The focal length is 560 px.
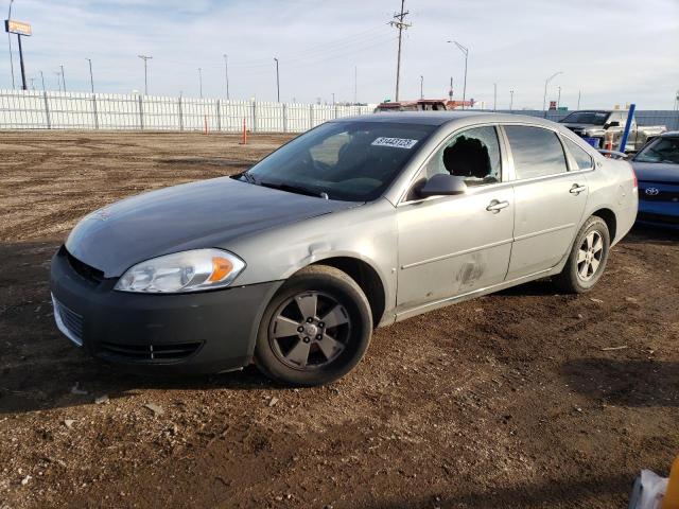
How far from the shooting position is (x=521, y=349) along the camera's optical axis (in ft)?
13.3

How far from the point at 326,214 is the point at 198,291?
35.1 inches

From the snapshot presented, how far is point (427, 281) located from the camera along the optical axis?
3770 mm

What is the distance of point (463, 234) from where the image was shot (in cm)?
389

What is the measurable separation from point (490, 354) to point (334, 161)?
1.79 metres

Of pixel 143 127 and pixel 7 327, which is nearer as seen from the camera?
pixel 7 327

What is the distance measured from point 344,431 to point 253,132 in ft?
149

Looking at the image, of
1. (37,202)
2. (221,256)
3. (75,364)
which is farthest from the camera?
(37,202)

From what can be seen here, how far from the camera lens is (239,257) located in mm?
2984

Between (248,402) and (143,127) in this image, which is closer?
(248,402)

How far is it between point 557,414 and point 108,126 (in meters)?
42.6

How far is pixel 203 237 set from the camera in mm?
3082

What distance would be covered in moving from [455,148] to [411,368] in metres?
1.60

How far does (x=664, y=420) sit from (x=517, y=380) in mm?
828

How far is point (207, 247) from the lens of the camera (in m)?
2.98

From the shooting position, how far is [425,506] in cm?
243

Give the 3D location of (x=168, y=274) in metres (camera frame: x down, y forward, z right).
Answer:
(0.10, 2.89, -0.88)

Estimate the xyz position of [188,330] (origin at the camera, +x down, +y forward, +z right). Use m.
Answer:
(0.39, 2.89, -0.78)

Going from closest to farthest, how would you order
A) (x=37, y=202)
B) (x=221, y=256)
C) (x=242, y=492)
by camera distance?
(x=242, y=492) → (x=221, y=256) → (x=37, y=202)

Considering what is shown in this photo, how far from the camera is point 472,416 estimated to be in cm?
316

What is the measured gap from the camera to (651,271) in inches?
241

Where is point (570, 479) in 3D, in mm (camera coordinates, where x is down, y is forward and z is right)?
(1061, 2646, 1086)

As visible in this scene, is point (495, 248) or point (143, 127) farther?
point (143, 127)
